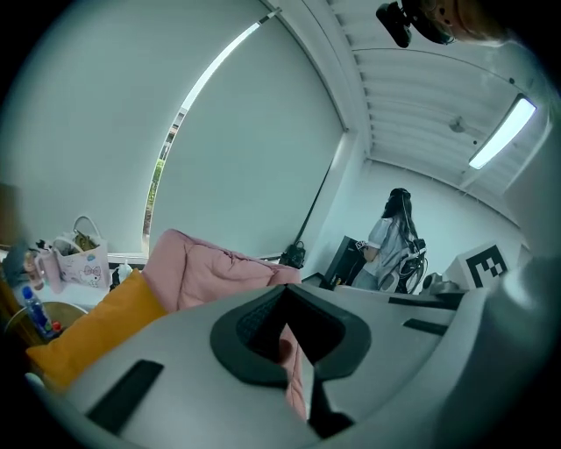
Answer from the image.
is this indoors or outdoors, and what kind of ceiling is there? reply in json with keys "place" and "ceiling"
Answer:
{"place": "indoors", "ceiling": "white and ridged"}
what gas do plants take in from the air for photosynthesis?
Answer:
carbon dioxide
dist the point at column 211, row 267 to the surface at column 348, row 259? Measure in m. Tell me briefly.
Answer:
About 1.89 m, straight-line.
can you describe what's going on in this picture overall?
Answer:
it's a fisheye view of a pale room with tall covered windows, and the gripper takes up the lower part. a pink padded item and an orange-yellow cushion sit on the left near a table with a bag and bottles. on the right, someone with long dark hair is standing with their back mostly turned, near a box with a black and white marker on it.
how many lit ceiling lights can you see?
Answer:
there's one lit ceiling light.
